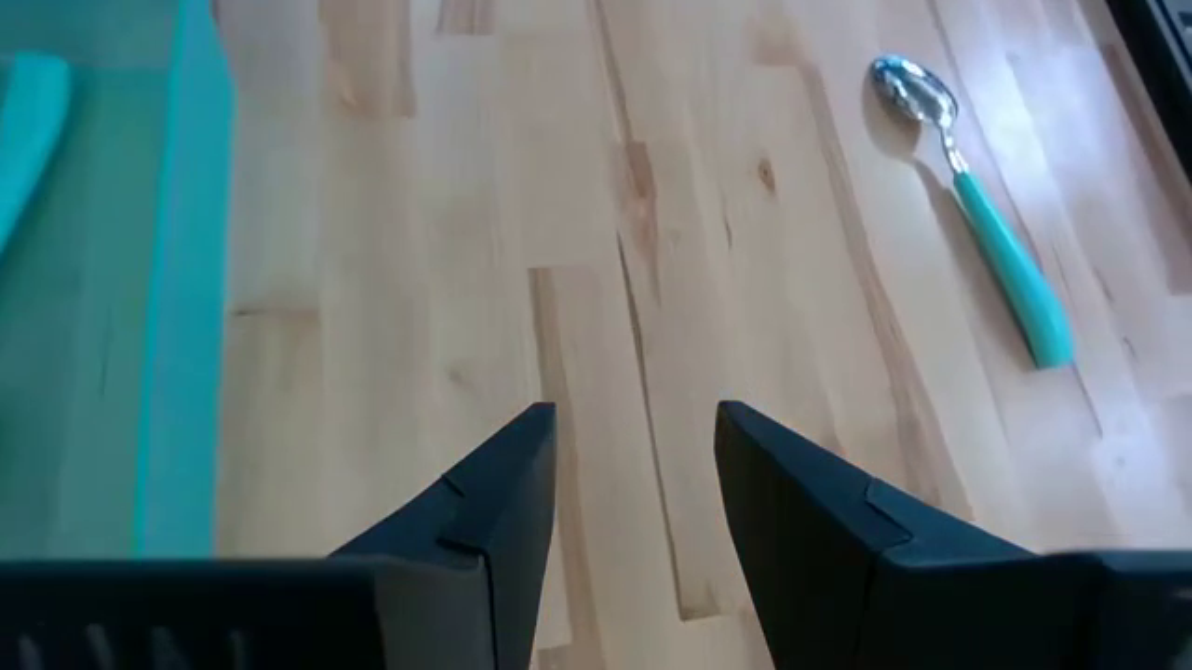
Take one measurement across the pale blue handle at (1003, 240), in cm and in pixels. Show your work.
True size ≈ 10.7 cm
Edge pixels: (971, 173), (1062, 363)
Size in pixels = √((1062 − 971)² + (363 − 173)²) = 211 px
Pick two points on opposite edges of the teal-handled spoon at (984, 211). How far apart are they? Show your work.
True size ≈ 18.7 cm
Edge pixels: (895, 57), (1070, 360)
Size in pixels = √((1070 − 895)² + (360 − 57)²) = 350 px
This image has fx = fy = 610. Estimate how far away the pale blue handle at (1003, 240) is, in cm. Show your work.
Distance = focal length × true size / size in pixels = 610 × 10.7 / 211 = 30.9 cm
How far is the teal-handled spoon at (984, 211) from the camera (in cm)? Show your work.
Distance = focal length × true size / size in pixels = 610 × 18.7 / 350 = 32.6 cm
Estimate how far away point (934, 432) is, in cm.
28.3
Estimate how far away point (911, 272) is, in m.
0.31
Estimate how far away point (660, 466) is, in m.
0.26
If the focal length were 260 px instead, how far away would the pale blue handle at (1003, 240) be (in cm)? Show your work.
Distance = focal length × true size / size in pixels = 260 × 10.7 / 211 = 13.2 cm
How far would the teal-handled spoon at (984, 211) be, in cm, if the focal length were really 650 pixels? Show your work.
Distance = focal length × true size / size in pixels = 650 × 18.7 / 350 = 34.7 cm
